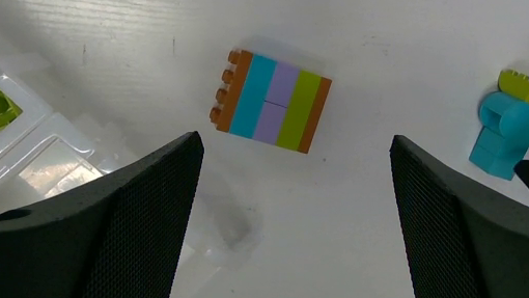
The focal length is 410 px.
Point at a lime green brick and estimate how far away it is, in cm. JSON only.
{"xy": [302, 102], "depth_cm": 32.4}
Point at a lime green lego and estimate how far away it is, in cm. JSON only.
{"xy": [523, 86], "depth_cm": 38.5}
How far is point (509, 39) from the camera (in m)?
0.410
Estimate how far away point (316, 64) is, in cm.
35.5
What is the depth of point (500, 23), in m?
0.404
